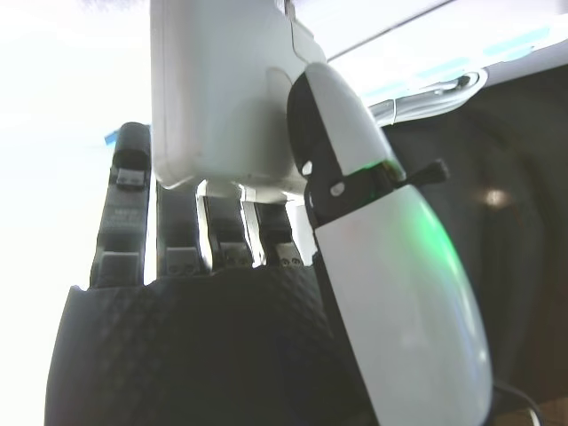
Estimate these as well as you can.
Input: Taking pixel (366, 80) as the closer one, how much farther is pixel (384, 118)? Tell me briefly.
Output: Pixel (384, 118) sits 12.1 cm further back.
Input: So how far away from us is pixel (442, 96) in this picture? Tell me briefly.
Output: That's 31.8 cm.
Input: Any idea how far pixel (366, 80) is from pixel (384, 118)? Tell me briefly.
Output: I get 13.5 cm.
